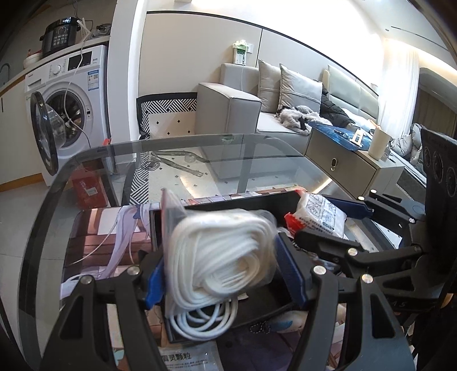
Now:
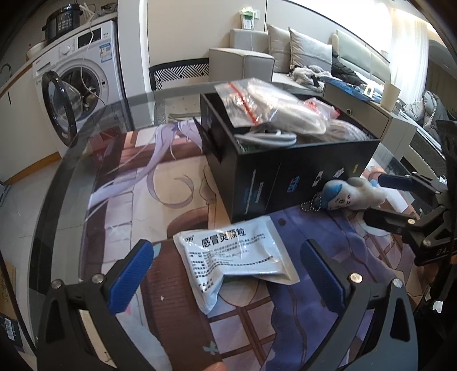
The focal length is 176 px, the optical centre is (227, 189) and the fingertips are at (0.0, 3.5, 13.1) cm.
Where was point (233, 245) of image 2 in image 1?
[180, 365]
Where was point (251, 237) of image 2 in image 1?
[195, 361]
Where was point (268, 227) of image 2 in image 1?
[212, 352]
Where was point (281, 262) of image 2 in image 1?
out of view
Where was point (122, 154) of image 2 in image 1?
[85, 241]
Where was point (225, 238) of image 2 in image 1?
[173, 359]
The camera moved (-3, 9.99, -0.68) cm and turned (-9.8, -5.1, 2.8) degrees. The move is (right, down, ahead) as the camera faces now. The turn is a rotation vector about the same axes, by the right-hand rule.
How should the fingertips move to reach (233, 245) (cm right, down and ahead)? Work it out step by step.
In image 1: (180, 365)
Lens distortion: too large to triangulate
Estimated depth ≈ 12.8 cm
Right of the camera = (x - centre x) * depth / focal length = (233 - 227) * 12.8 / 176 = 0.4 cm
Down from the camera = (y - centre y) * depth / focal length = (245 - 189) * 12.8 / 176 = 4.1 cm
Offset = (right, down, depth) - fingertips = (0.4, 4.1, 12.8) - (0.0, 3.5, 13.1) = (0.4, 0.6, -0.3) cm
Between the fingers? yes
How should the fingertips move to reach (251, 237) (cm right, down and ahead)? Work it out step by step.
In image 1: (195, 361)
Lens distortion: too large to triangulate
Estimated depth ≈ 13.3 cm
Right of the camera ≈ 1.9 cm
Down from the camera ≈ 3.8 cm
Offset = (right, down, depth) - fingertips = (1.9, 3.8, 13.3) - (0.0, 3.5, 13.1) = (1.9, 0.3, 0.2) cm
Between the fingers? yes
